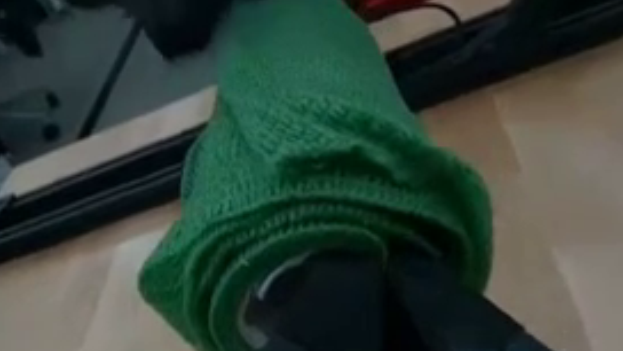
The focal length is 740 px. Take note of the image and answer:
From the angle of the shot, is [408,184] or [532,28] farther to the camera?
[532,28]

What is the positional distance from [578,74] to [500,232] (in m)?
0.152

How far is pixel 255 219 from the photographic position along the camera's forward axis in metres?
0.104

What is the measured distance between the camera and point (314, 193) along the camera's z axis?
0.102 meters

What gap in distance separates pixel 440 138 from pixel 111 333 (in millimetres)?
258

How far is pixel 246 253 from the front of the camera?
104mm

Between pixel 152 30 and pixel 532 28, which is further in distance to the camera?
pixel 532 28

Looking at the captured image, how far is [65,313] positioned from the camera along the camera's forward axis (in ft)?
1.773

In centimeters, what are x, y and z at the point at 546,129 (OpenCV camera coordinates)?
(14.9, -2.9, 47.0)

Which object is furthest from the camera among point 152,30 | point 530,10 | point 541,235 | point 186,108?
point 186,108

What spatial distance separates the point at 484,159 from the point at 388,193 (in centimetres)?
38.3

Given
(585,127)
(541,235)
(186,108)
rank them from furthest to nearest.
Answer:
(186,108)
(585,127)
(541,235)

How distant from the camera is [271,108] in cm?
11.7

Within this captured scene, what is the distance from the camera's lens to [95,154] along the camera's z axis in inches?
28.19

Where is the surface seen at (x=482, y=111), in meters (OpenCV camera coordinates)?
(0.119, -0.045, 0.516)

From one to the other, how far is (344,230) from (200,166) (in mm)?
33

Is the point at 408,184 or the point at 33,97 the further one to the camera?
the point at 33,97

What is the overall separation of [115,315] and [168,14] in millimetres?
399

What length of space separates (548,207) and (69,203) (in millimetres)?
414

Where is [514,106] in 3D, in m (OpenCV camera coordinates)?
(0.138, -0.047, 0.505)

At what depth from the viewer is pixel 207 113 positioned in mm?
683

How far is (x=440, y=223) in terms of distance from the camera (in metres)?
0.103

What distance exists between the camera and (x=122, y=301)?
0.521 m
